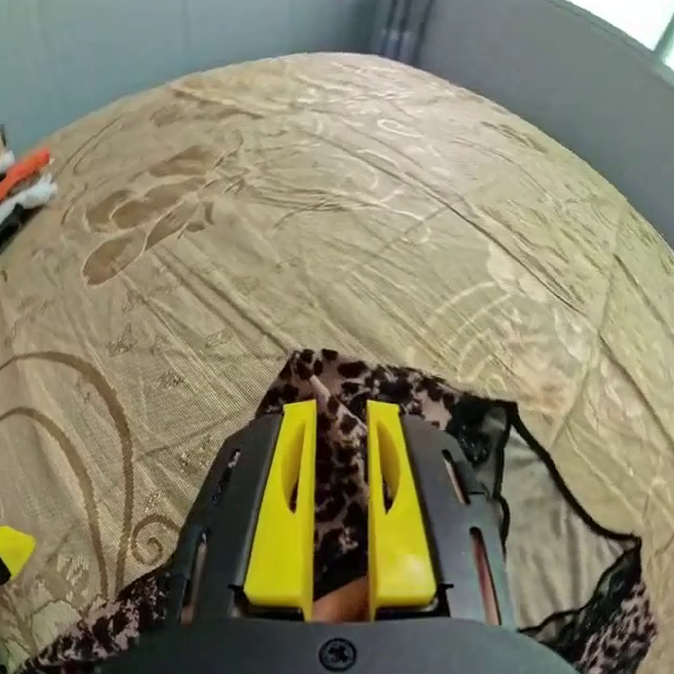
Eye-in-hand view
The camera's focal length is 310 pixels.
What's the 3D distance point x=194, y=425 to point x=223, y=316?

113 mm.

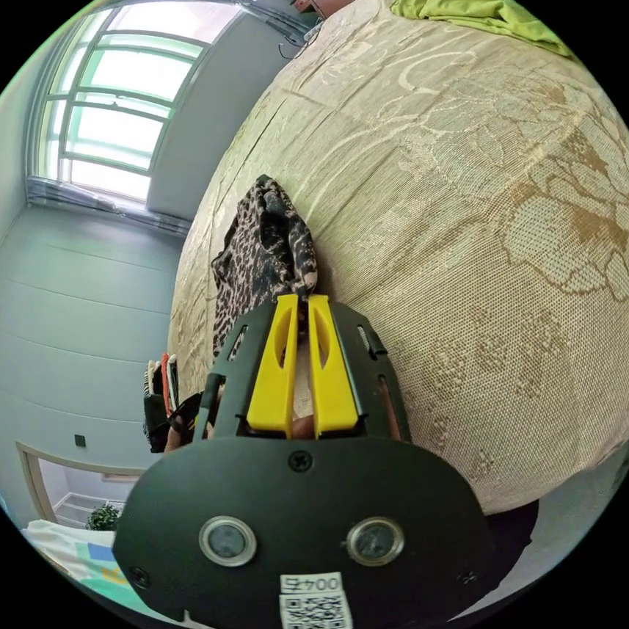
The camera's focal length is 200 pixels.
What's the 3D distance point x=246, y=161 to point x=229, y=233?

418 mm.

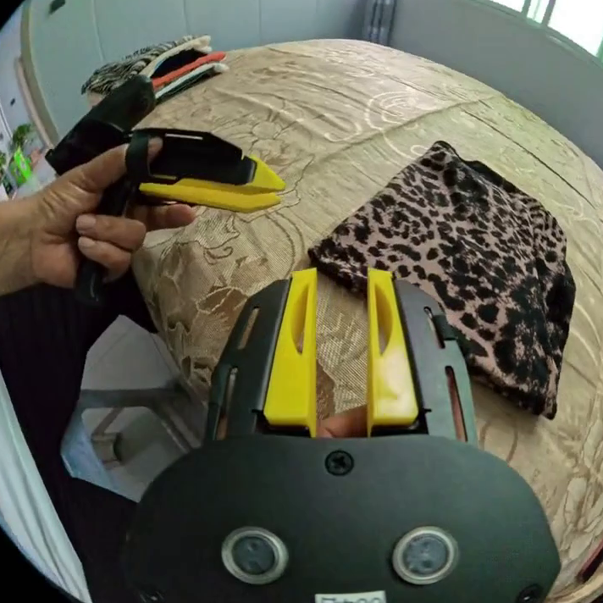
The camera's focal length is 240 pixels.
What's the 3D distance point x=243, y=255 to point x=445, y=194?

369 mm.

